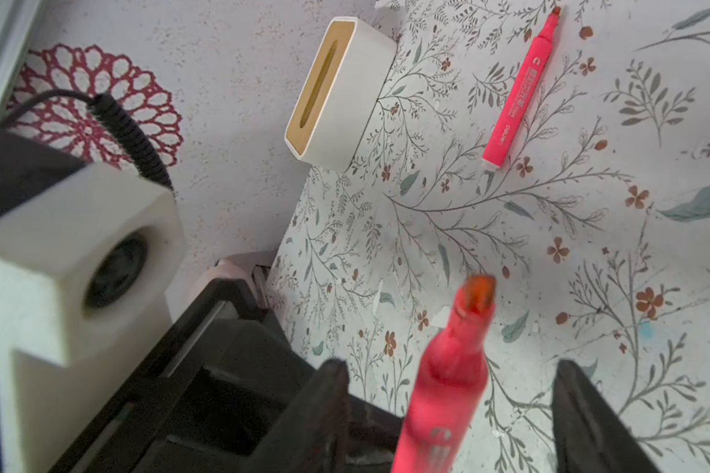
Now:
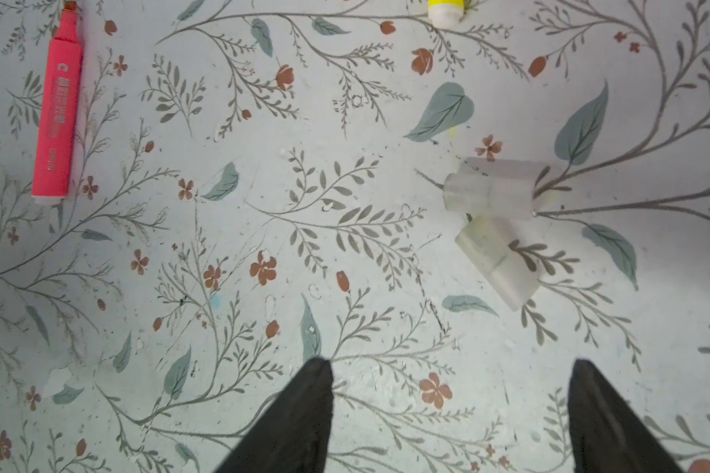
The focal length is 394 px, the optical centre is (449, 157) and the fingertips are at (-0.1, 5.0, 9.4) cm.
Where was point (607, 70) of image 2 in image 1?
out of view
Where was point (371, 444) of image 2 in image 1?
out of view
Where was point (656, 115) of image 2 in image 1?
out of view
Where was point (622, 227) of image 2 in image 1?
out of view
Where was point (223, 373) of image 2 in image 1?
[636, 416]
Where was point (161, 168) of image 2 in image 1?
[609, 169]
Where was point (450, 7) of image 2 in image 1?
out of view
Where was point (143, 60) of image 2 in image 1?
[616, 64]
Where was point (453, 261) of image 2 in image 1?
out of view
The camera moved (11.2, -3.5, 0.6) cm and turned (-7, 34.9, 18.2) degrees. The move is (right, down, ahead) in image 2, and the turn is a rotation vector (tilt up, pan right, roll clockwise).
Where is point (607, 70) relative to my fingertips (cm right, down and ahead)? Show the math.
Same point in image 1: out of view, so can't triangulate
Depth ≈ 15.6 cm
Right of the camera ≈ 6.3 cm
Down from the camera ≈ -3.2 cm
Offset = (right, down, depth) - fingertips = (6.3, -3.2, 15.6) - (-0.1, 5.0, 9.4) = (6.4, -8.2, 6.2) cm
Would the fingertips close on that exact spot? no
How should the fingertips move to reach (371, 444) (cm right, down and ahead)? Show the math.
Same point in image 1: out of view, so can't triangulate
Depth ≈ 18.2 cm
Right of the camera ≈ -3.6 cm
Down from the camera ≈ 12.5 cm
Offset = (right, down, depth) - fingertips = (-3.6, 12.5, 18.2) - (-0.1, 5.0, 9.4) = (-3.5, 7.5, 8.8) cm
Would the fingertips close on that exact spot? no
